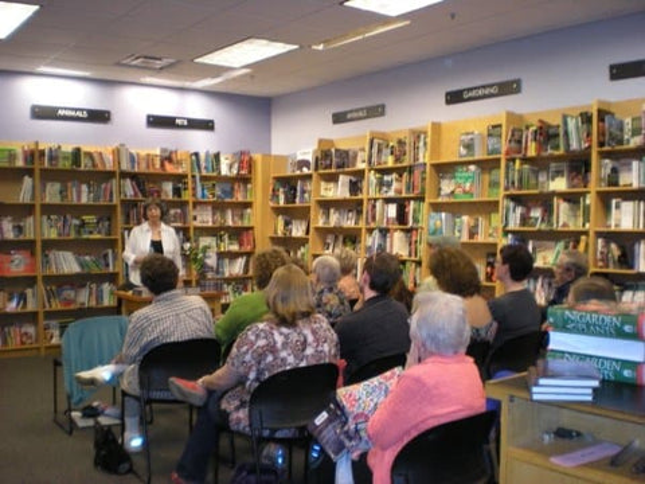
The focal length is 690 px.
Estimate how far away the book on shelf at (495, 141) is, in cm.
665.4
